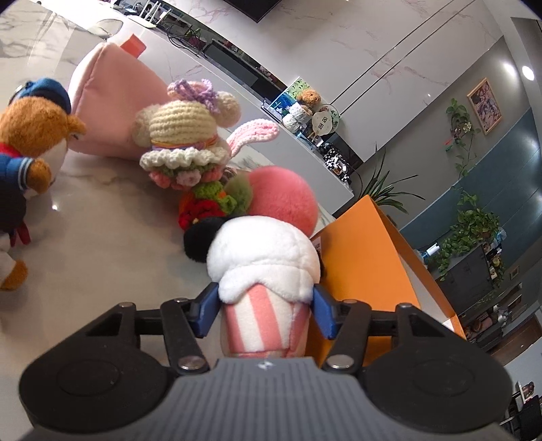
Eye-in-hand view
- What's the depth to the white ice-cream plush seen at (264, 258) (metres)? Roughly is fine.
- 0.13 metres
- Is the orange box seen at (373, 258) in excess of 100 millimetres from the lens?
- Yes
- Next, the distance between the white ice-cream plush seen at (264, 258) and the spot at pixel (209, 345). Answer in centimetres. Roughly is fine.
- 8 centimetres
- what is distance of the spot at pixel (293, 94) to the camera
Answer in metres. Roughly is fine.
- 1.42 metres
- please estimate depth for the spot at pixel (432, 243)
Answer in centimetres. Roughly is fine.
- 212 centimetres
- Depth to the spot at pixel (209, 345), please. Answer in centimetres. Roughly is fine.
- 15 centimetres
